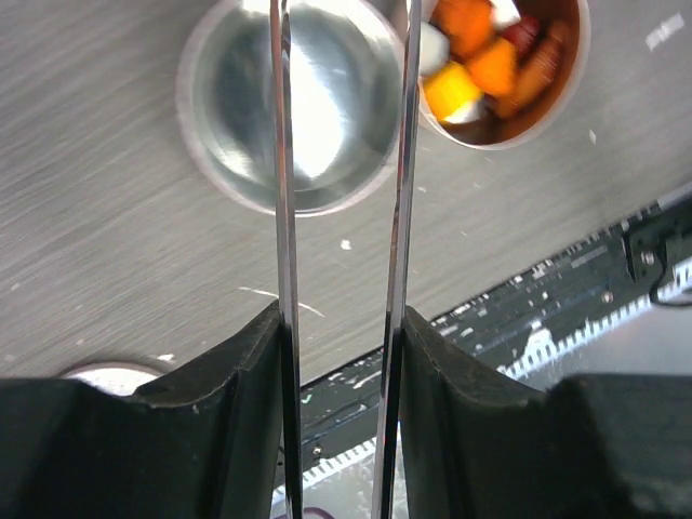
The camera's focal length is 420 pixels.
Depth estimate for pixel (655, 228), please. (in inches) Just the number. 16.4
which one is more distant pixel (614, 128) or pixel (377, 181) pixel (614, 128)
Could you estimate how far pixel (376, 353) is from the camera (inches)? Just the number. 16.7
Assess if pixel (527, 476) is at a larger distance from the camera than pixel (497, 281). no
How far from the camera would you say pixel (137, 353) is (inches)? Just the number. 14.6
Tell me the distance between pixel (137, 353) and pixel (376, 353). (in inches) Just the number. 8.7
